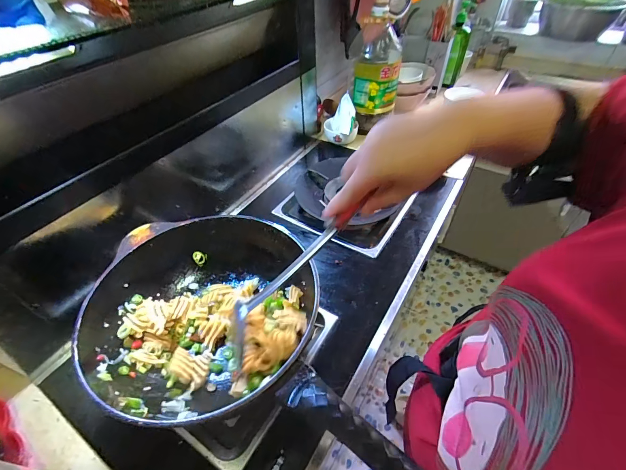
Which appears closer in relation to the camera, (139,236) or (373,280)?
(139,236)

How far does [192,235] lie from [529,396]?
1.672 ft

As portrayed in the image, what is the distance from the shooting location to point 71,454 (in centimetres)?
44.3

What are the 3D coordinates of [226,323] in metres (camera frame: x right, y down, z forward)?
(-0.136, 0.139, 0.492)

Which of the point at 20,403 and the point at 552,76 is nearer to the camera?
the point at 20,403

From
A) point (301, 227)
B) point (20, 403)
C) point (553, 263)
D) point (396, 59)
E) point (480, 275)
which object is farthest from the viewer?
point (480, 275)

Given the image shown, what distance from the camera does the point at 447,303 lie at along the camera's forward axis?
145.8cm

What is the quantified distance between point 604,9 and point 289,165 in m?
1.218

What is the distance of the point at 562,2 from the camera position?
107.6cm

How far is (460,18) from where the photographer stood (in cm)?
108.2

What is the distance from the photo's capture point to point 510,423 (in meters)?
0.210

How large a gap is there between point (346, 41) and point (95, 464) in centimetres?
113.2

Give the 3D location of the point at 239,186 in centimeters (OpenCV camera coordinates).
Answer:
(-21.8, -14.2, 92.6)

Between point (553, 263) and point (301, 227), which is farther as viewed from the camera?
point (301, 227)

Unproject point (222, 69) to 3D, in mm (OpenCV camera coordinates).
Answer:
(-222, -407, 771)

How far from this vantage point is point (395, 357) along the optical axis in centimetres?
131.6

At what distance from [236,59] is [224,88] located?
80mm

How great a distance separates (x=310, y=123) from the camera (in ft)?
3.199

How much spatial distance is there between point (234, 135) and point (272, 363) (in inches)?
23.92

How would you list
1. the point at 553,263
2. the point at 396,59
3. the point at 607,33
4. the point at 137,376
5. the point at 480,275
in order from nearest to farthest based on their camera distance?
the point at 553,263
the point at 137,376
the point at 396,59
the point at 607,33
the point at 480,275

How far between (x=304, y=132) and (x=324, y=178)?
24.7 cm

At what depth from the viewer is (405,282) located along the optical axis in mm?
631

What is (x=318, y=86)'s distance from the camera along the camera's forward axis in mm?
1137
